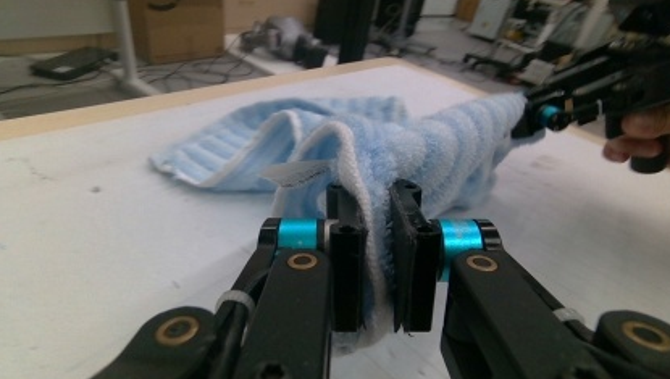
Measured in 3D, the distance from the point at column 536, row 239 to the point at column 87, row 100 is 1.919 metres.
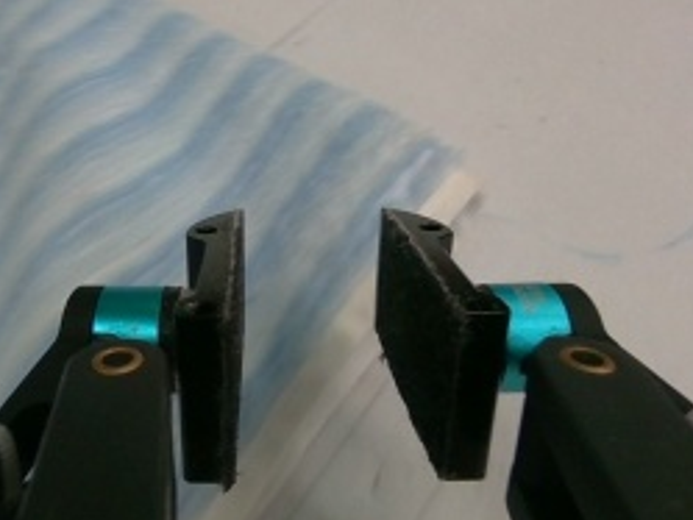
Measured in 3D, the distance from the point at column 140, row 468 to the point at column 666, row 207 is 0.164 metres.
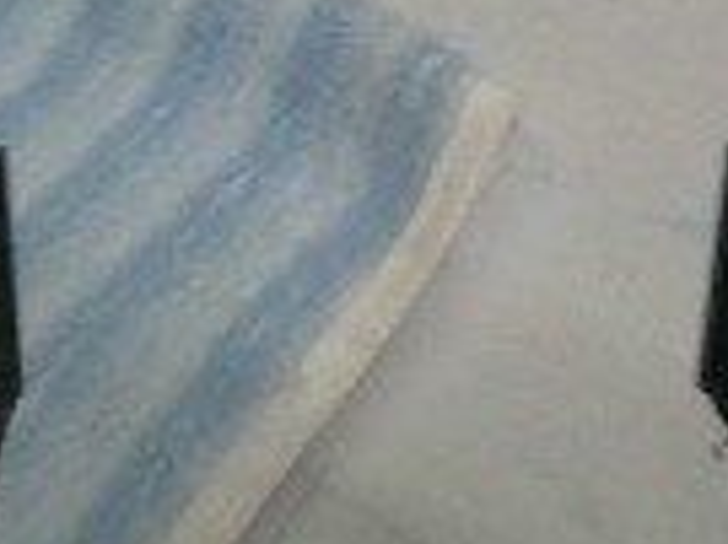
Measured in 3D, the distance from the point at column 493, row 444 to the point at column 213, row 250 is 0.049 metres.
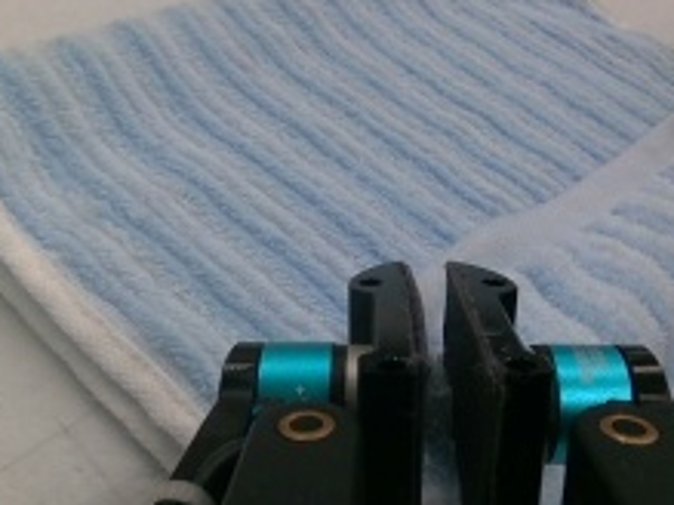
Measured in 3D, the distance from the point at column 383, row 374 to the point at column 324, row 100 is 0.145 metres.
